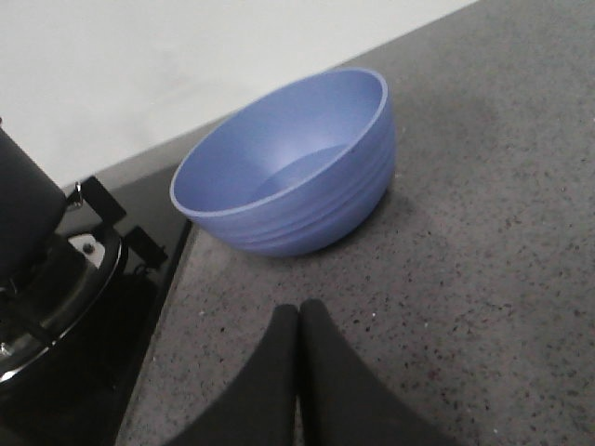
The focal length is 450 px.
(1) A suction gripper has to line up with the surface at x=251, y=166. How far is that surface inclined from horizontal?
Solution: about 75°
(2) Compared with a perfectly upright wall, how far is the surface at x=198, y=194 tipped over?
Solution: about 10°
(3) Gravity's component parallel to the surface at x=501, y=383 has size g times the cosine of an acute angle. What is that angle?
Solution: about 90°
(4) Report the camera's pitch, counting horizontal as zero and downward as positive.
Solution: about 34°
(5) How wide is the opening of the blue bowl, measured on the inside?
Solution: about 14.2 cm
